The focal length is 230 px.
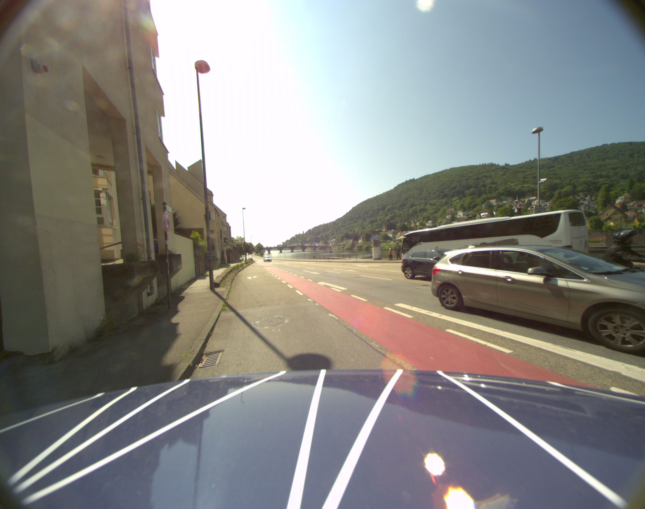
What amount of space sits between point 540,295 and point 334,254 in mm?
43533

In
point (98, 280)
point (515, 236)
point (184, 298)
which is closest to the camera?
point (98, 280)

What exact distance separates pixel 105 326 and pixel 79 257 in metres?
1.29

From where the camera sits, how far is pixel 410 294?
27.5 ft

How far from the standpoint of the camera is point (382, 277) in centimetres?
1388

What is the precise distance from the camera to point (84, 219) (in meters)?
4.13

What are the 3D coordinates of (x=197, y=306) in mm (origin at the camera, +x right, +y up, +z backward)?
(-4242, -1668, -7622)

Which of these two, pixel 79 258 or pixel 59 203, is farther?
pixel 79 258

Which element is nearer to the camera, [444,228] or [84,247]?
[84,247]

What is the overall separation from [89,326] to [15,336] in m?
1.26

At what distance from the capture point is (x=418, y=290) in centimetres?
902

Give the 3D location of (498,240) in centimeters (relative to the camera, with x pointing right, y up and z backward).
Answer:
(1227, 118, -1589)

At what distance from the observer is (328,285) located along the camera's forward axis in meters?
11.4

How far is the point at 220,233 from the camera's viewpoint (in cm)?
4271

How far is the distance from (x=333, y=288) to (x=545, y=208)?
1898cm

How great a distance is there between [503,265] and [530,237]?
13261 mm

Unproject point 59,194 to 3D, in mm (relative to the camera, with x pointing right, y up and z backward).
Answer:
(-4138, 978, -3540)

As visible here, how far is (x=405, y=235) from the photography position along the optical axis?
77.4 feet

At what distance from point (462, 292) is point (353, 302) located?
3.22 meters

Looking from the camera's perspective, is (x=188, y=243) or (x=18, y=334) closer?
(x=18, y=334)

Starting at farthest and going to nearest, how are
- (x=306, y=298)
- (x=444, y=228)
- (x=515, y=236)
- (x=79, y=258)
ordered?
1. (x=444, y=228)
2. (x=515, y=236)
3. (x=306, y=298)
4. (x=79, y=258)

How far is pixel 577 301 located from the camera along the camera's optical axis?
3.41 meters

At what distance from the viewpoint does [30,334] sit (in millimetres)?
2939
